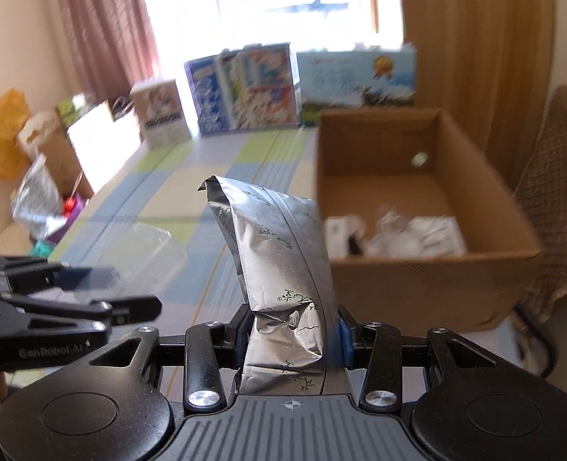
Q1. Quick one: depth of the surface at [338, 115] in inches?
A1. Its depth is about 18.1 inches.

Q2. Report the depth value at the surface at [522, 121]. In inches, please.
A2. 26.4 inches or so.

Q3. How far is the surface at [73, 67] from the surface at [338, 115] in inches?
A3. Roughly 81.5 inches.

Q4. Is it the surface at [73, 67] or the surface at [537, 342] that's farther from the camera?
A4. That's the surface at [73, 67].

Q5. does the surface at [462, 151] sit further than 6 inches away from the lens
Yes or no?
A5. yes

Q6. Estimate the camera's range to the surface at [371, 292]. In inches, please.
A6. Depth: 9.5 inches.

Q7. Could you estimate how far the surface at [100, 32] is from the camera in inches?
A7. 52.0 inches or so.

